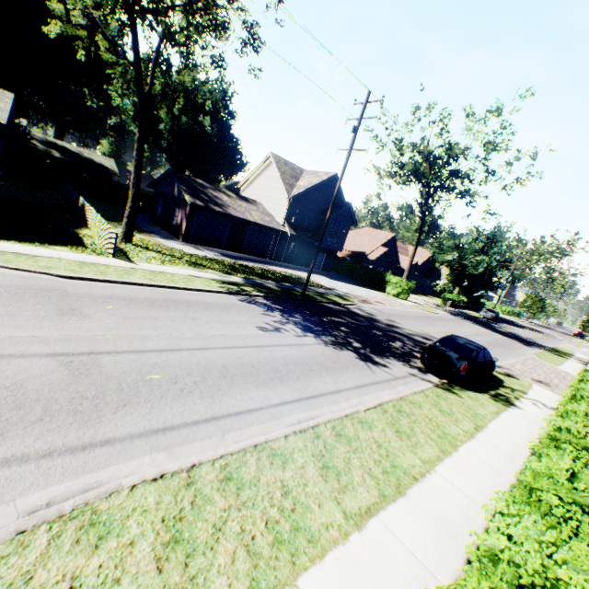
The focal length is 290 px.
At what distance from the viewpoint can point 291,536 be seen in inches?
152

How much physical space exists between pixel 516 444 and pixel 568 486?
5.18 metres

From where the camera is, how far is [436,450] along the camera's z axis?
22.2 ft

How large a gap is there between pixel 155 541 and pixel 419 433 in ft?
20.1

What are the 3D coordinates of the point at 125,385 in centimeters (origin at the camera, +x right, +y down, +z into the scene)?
(-334, 179, 582)

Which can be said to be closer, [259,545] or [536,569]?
[536,569]

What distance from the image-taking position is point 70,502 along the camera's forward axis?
3.44 meters

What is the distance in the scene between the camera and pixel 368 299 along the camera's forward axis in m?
26.2

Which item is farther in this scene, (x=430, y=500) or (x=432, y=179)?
(x=432, y=179)

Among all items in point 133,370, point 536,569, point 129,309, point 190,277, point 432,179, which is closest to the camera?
point 536,569

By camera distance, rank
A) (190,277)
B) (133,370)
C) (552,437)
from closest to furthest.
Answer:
1. (552,437)
2. (133,370)
3. (190,277)

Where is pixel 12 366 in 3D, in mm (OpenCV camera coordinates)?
(-5122, 1312, 5348)

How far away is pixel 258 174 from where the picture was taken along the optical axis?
35.7 m

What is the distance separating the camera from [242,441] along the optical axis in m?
5.36

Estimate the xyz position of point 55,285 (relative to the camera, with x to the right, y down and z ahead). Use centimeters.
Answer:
(-746, -27, 920)

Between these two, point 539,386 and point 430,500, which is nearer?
point 430,500

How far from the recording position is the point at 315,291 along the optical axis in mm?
21844

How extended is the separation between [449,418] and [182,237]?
23691mm

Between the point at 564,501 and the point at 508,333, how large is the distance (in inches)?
1503

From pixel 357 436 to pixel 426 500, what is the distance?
5.28 feet

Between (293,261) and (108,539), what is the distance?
32.0 metres

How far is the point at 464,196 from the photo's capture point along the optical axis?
2811 centimetres

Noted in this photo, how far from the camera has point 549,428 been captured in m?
6.13
